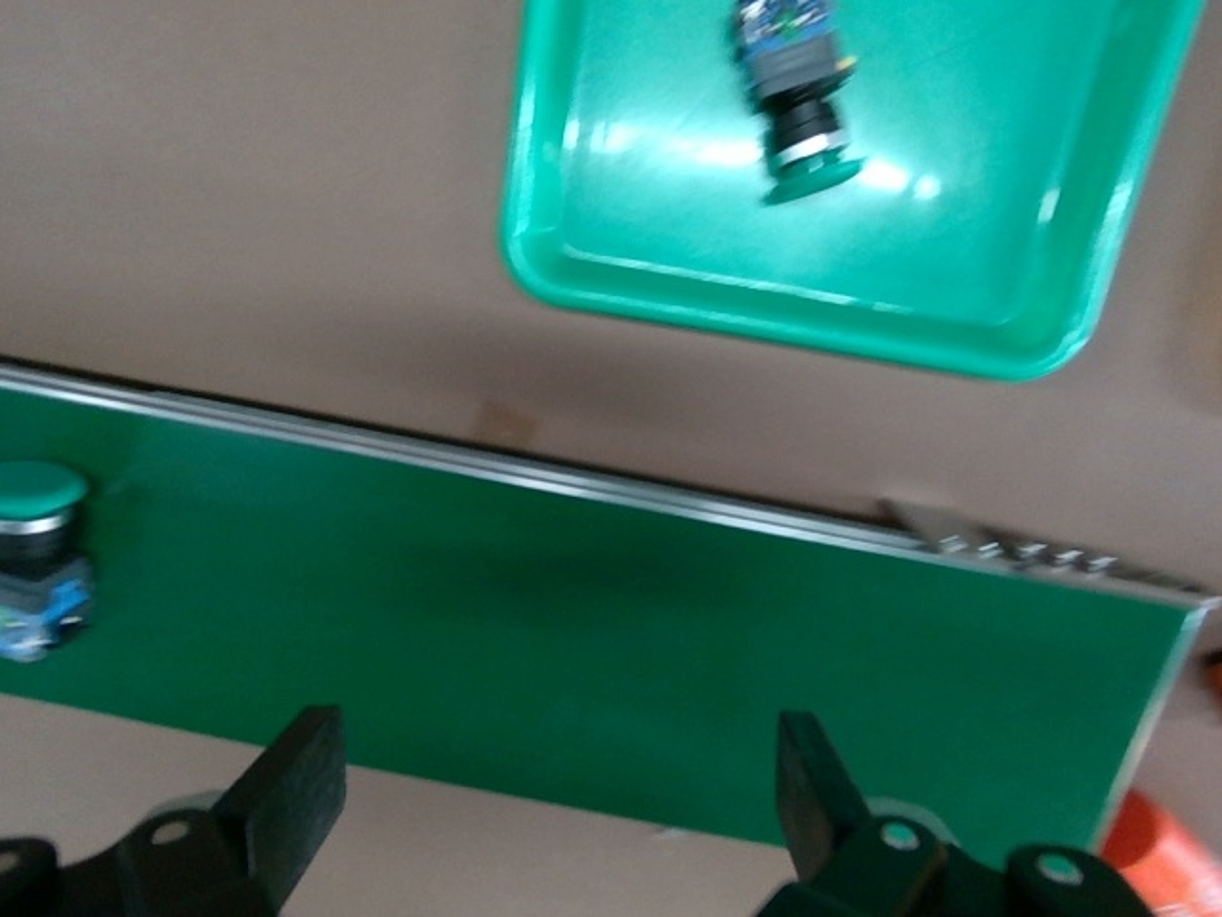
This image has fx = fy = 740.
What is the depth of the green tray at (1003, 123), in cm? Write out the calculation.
Physical span ≈ 25.6 cm
Edge pixels: (506, 190), (1138, 190)
Apparent span = 1138 - 506 = 632 px
Depth = focal length * physical span / apparent span = 740 * 25.6 / 632 = 30.0 cm
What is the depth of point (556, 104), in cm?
31.2
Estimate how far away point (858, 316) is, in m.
0.327
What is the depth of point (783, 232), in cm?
32.8
